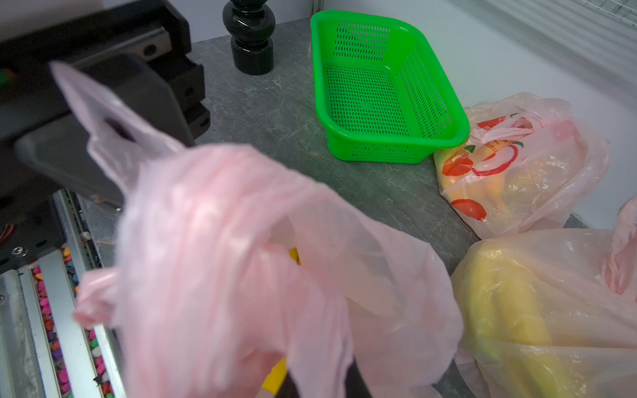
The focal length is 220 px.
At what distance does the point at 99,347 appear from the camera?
249 mm

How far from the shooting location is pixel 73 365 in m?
0.24

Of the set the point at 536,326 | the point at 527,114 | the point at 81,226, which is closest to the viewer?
the point at 536,326

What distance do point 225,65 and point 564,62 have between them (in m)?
0.66

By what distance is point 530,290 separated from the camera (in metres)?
0.26

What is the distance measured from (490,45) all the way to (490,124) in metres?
0.21

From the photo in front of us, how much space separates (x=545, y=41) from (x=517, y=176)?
26.5 centimetres

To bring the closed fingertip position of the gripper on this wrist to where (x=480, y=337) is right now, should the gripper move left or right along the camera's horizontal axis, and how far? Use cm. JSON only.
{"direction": "right", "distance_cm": 18.1}

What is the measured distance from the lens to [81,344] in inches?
9.77

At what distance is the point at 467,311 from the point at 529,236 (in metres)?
0.13

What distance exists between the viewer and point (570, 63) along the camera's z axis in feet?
1.25

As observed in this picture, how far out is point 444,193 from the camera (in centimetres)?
39.3

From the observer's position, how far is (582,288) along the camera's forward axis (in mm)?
236

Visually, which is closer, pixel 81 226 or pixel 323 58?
pixel 81 226

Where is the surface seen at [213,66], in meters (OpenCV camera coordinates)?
(-0.243, -0.270, 0.507)

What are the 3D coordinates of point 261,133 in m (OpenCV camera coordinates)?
(-0.113, -0.110, 0.434)

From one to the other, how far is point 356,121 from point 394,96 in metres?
0.14

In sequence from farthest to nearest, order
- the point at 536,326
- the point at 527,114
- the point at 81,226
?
the point at 527,114
the point at 81,226
the point at 536,326

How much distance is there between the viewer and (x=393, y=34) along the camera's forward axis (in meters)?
0.54

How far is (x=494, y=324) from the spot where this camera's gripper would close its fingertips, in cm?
26.4

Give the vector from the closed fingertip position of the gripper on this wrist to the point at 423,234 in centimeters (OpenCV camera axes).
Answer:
(17.4, 1.4, 28.2)

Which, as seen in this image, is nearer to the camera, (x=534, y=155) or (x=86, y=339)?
(x=86, y=339)

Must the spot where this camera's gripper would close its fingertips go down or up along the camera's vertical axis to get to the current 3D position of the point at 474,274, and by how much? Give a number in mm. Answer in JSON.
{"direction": "down", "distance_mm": 46}

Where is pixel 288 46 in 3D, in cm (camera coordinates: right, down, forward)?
(-8.5, -36.4, 59.1)

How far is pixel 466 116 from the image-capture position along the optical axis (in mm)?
388

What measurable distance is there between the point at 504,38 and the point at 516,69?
0.203 ft
